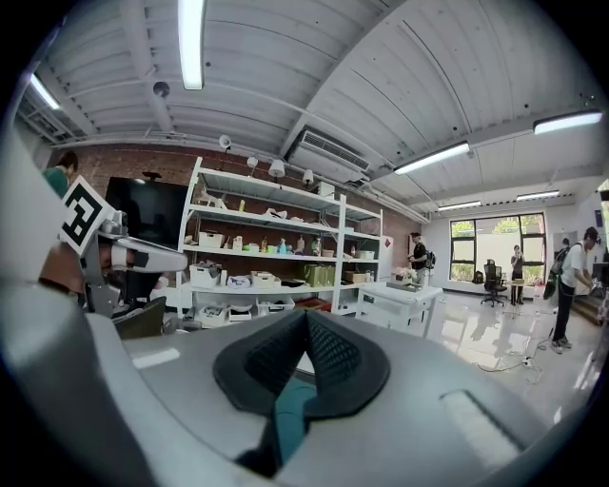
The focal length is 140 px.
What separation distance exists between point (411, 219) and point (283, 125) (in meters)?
4.74

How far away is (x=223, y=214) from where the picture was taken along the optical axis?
140.6 cm

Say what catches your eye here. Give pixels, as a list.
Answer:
- teal box [284, 419]

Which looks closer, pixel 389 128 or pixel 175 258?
pixel 175 258

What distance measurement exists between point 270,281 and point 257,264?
590mm

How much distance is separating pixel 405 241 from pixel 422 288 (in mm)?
3424

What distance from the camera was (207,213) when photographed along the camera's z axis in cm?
146.5

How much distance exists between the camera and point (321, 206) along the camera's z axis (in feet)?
7.66

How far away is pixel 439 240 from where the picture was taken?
389.3 cm

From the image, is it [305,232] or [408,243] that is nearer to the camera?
[305,232]

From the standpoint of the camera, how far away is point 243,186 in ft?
5.46

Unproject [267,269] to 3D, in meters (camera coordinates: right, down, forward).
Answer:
(-0.617, 0.468, 2.143)

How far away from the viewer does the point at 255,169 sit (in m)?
2.10

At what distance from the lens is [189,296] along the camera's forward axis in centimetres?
154.9

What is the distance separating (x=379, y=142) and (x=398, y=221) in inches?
106.38

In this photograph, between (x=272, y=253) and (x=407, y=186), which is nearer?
(x=272, y=253)

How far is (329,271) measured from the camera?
195.9cm

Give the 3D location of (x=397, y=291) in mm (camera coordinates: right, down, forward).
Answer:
(830, 483, 1157)
